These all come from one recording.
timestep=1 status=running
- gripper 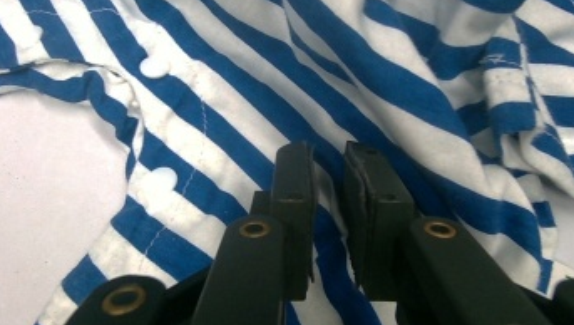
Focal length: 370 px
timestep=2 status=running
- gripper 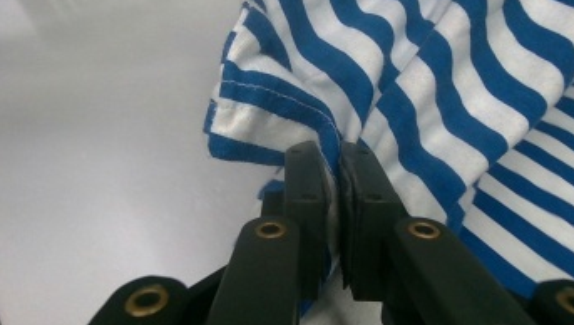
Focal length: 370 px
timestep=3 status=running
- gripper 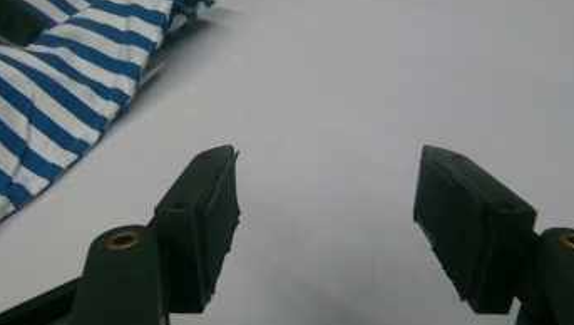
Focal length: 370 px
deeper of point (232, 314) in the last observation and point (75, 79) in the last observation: Point (75, 79) in the last observation.
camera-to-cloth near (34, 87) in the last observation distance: 20 cm.
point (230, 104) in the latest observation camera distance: 20 cm.
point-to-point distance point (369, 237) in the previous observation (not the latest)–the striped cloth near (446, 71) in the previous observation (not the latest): 9 cm.
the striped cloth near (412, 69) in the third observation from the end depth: 10 cm.
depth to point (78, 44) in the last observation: 22 cm.
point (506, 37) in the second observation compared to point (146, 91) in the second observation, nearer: Point (506, 37) in the second observation.
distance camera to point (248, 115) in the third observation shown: 20 cm.
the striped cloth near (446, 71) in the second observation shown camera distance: 14 cm.
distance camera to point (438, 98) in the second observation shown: 14 cm.
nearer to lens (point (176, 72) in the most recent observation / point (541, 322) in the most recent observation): Point (541, 322) in the most recent observation.
